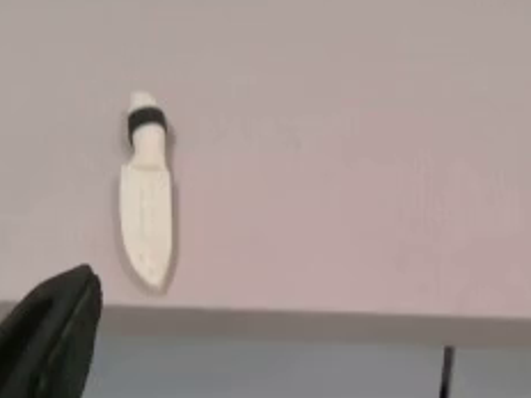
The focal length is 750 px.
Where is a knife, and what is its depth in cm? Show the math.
Position in the image: (147, 188)
Edge pixels: (117, 194), (172, 192)
Apparent size = √((172 - 117)² + (194 - 192)²) = 55 px
Real size ≈ 2.8 cm
Depth = focal length × real size / apparent size = 750 × 2.8 / 55 = 38.2 cm
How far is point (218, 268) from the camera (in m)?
0.339
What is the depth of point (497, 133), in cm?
43.2
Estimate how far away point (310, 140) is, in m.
0.427
